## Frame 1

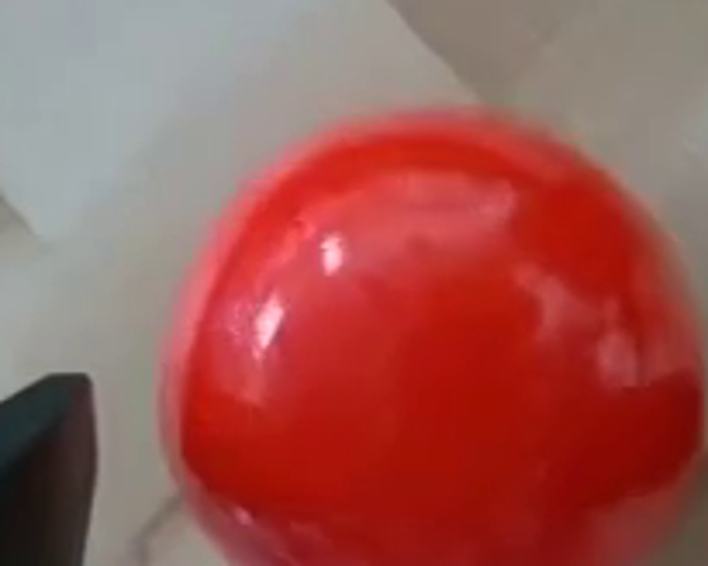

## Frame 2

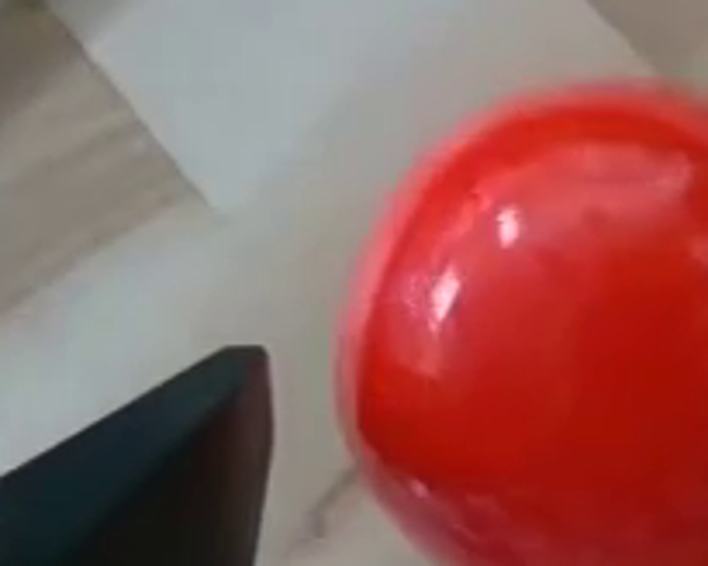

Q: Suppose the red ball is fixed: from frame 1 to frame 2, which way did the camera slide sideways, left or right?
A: left
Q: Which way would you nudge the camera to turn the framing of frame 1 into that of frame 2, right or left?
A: left
